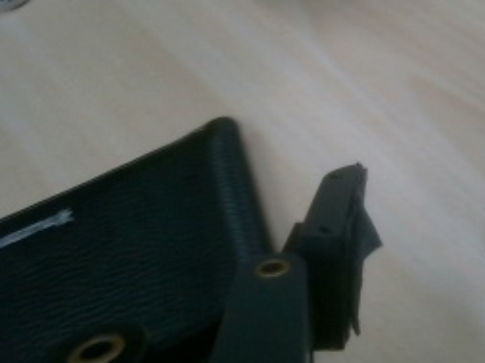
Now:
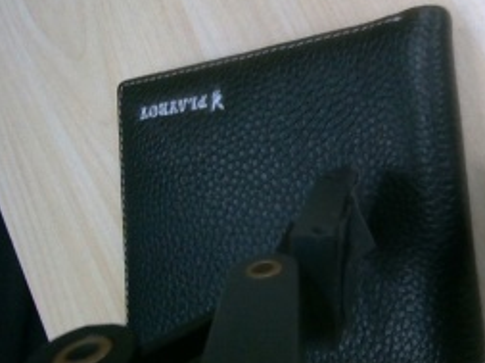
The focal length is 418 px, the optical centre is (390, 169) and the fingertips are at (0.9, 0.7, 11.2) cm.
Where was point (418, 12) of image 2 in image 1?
[215, 122]
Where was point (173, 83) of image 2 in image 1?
[23, 217]
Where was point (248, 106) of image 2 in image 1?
[92, 212]
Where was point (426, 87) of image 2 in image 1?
[230, 169]
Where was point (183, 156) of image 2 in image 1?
[29, 268]
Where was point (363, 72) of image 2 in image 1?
[180, 167]
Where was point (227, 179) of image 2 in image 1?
[69, 275]
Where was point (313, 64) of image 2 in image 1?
[141, 169]
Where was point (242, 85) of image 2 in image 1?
[88, 198]
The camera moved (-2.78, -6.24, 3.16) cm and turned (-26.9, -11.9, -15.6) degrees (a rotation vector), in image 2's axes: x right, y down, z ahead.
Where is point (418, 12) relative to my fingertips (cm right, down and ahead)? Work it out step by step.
In image 1: (215, 122)
Lens distortion: small
Corrected for the turn = (215, 122) rotated by (26.9, 11.9, 15.6) degrees = (336, -137)
Disparity in y = -137 - 12 = -149 px
Pixels from centre = -137 - 169 = -306 px
Depth = (focal length * move down - pixels from centre * move ahead) / disparity = (418 * (-6.24) - (-306) * 3.16) / (-149) = (-2608.32 - (-966.96)) / (-149) = -1641.36 / (-149) = 11.0 cm
Right of the camera = (x - centre x) * depth / focal length = (418 - 390) * 11.0 / 418 = 0.7 cm
Down from the camera = (y - centre y) * depth / focal length = (12 - 169) * 11.0 / 418 = -4.1 cm
Offset = (right, down, depth) - fingertips = (0.7, -4.1, 11.0) - (0.9, 0.7, 11.2) = (-0.2, -4.8, -0.2) cm
Would closing now pinch that exact spot? no
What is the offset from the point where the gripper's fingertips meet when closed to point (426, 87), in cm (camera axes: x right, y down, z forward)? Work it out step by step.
In image 1: (230, 169)
Lens distortion: small
Corrected for the turn = (230, 169) rotated by (26.9, 11.9, 15.6) degrees = (344, -72)
Disparity in y = -72 - 87 = -159 px
Pixels from centre = -72 - 169 = -241 px
Depth = (focal length * move down - pixels from centre * move ahead) / disparity = (418 * (-6.24) - (-241) * 3.16) / (-159) = (-2608.32 - (-761.56)) / (-159) = -1846.76 / (-159) = 11.6 cm
Right of the camera = (x - centre x) * depth / focal length = (426 - 390) * 11.6 / 418 = 1.0 cm
Down from the camera = (y - centre y) * depth / focal length = (87 - 169) * 11.6 / 418 = -2.3 cm
Offset = (right, down, depth) - fingertips = (1.0, -2.3, 11.6) - (0.9, 0.7, 11.2) = (0.1, -3.0, 0.4) cm
Would closing now pinch that exact spot? no
